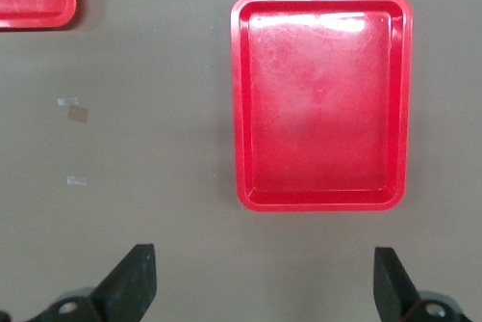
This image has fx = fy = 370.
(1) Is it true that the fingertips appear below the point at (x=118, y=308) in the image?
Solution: no
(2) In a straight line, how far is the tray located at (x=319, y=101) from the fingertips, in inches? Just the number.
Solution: 17.1
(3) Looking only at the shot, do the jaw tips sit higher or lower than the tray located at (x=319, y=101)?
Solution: lower
